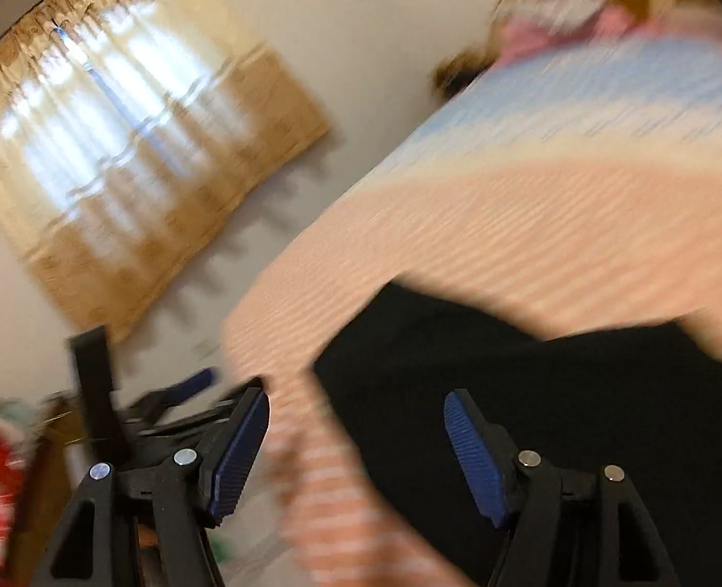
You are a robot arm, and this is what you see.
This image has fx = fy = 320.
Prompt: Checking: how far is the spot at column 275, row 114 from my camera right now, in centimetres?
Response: 122.2 centimetres

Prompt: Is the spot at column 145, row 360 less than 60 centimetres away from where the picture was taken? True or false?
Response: False

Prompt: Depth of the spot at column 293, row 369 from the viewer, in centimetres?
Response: 35.1 centimetres

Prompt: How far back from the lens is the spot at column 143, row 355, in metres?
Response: 1.136 metres

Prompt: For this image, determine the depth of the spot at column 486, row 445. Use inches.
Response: 3.0 inches

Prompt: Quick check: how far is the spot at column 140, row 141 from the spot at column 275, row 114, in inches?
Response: 23.7 inches

